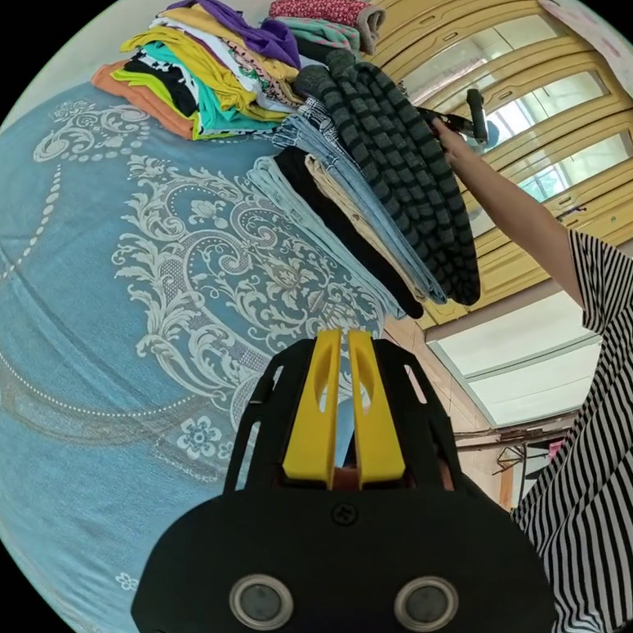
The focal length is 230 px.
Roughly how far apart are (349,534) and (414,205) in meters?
0.335

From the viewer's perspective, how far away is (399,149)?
0.234 m

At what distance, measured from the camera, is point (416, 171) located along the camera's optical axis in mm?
242

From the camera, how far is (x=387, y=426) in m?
0.069

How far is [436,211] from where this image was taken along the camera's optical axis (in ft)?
0.861

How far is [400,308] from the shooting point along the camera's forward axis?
1.389 feet

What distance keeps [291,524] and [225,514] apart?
0.058ft

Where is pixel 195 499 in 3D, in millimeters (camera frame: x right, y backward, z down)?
(-122, -157, 167)

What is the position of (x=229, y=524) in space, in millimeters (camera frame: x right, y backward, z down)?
(-24, -40, 50)

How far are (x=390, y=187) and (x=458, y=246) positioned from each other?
0.130 m

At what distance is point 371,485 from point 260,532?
0.035 m

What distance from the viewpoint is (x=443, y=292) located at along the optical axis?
1.173 ft

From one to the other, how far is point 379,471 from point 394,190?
0.316 meters

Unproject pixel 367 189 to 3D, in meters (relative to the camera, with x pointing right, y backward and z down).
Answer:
(0.066, -0.291, -0.178)

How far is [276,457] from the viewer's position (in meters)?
0.063

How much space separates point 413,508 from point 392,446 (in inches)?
0.91

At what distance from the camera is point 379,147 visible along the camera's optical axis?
9.37 inches

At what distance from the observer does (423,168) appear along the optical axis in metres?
0.240
